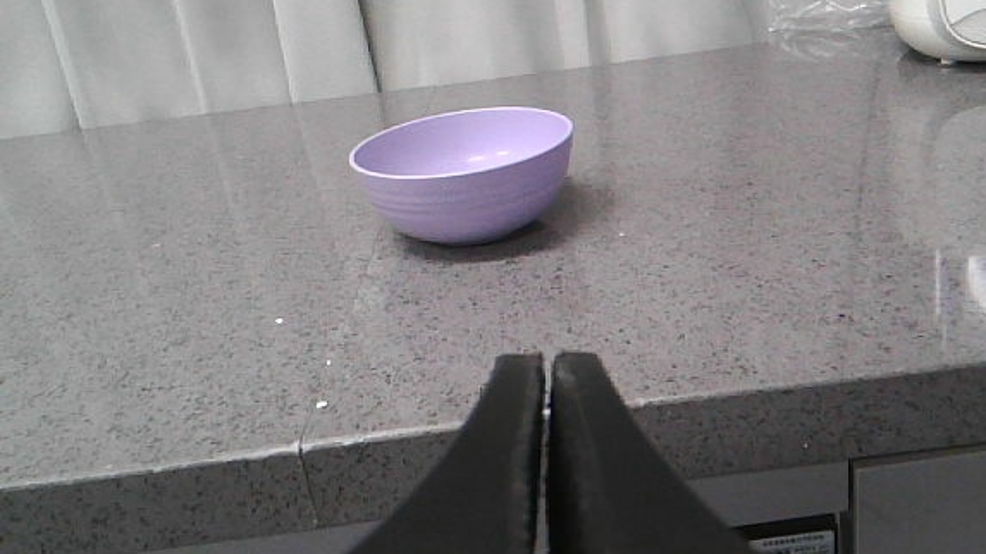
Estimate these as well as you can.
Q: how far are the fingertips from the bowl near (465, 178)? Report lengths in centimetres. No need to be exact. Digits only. 34
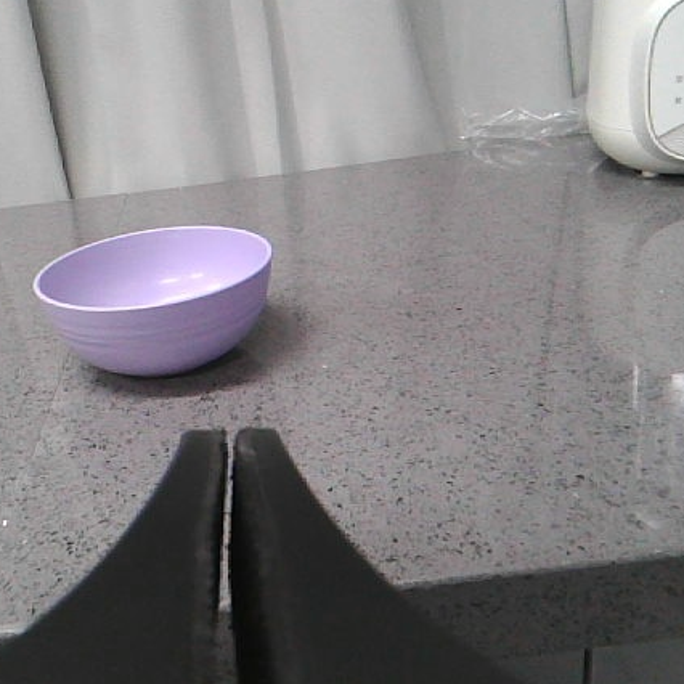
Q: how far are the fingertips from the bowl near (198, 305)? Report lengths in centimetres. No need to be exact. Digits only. 27
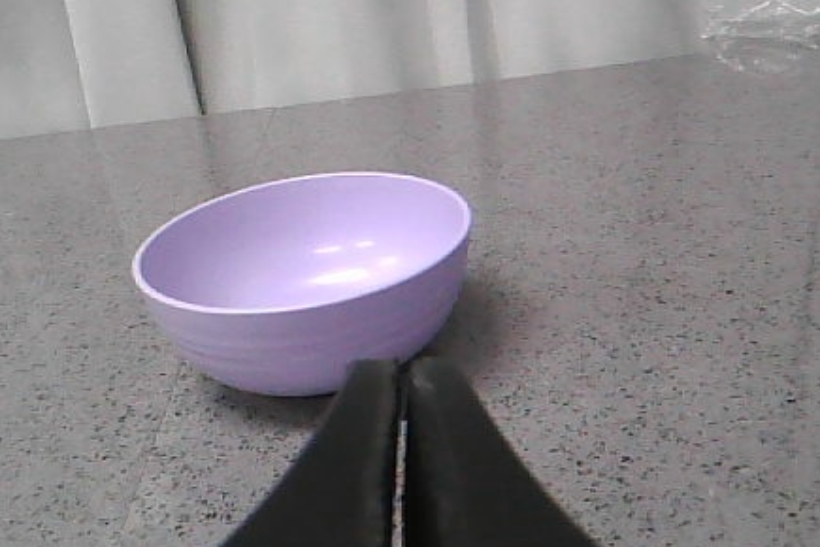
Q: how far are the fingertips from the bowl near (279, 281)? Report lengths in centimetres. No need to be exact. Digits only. 31
